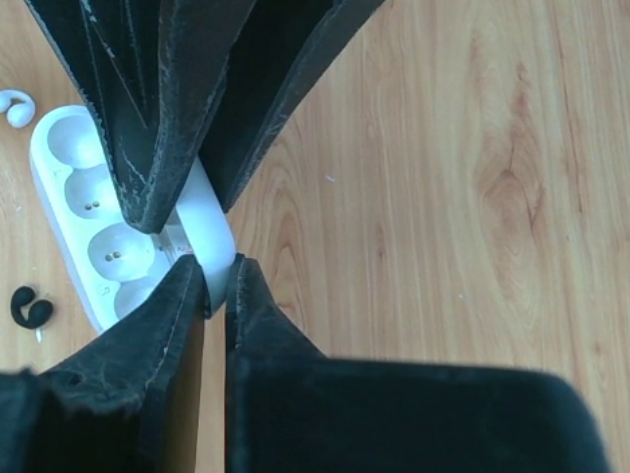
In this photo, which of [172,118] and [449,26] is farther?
[449,26]

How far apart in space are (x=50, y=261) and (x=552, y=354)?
359 millimetres

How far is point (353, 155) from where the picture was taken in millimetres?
419

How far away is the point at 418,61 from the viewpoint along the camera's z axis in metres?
0.444

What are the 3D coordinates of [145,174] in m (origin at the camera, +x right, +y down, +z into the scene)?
(-0.037, -0.014, 0.122)

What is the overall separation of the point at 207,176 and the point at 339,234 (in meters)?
0.272

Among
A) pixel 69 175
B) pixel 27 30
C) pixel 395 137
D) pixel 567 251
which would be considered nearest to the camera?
pixel 69 175

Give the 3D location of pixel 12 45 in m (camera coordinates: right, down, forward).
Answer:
(-0.201, -0.128, 0.353)

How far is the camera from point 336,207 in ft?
1.349

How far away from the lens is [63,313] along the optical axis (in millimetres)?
348

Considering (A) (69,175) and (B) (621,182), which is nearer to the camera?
(A) (69,175)

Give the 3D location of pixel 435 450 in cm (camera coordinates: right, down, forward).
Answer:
(0.6, 1.1, 3.3)

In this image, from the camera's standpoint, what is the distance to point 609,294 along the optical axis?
0.469 meters

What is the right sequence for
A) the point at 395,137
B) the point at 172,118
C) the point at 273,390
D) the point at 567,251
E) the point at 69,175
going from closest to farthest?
the point at 273,390 < the point at 172,118 < the point at 69,175 < the point at 395,137 < the point at 567,251

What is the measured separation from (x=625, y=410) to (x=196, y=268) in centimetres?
43.4

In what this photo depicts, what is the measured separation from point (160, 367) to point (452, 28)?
0.437 m

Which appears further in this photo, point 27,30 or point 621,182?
point 621,182

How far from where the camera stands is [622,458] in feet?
1.497

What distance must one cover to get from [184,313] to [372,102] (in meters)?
0.352

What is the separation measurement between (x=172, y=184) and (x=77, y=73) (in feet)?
0.104

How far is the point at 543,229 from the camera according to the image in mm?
459

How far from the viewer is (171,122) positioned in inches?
3.96

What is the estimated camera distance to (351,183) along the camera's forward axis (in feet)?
1.366
